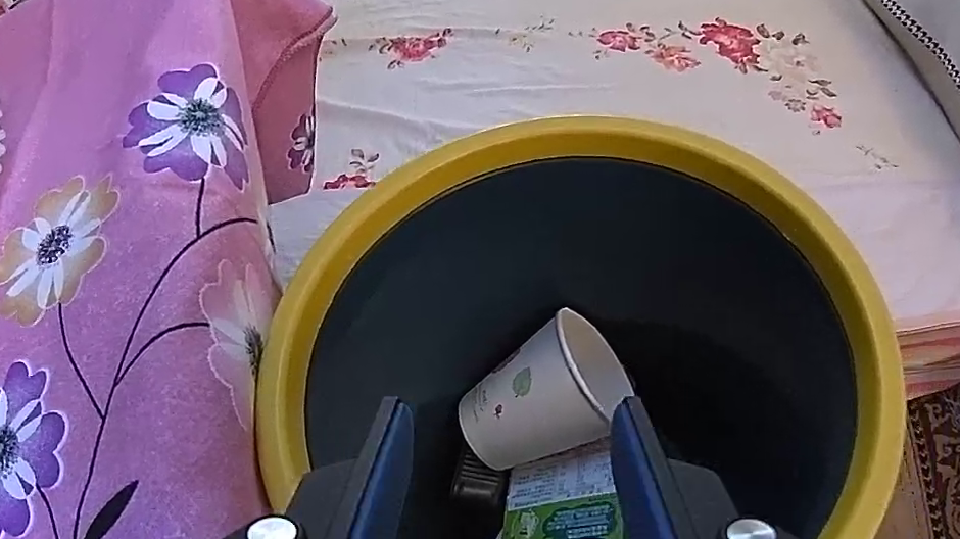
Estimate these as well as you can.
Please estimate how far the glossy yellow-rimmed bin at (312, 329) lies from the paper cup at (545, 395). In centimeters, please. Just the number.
14.0
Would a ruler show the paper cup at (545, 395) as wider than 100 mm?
No.
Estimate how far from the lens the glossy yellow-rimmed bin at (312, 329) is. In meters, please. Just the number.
0.235
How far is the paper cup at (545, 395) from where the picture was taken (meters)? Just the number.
0.327
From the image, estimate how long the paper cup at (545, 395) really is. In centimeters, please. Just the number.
10.0
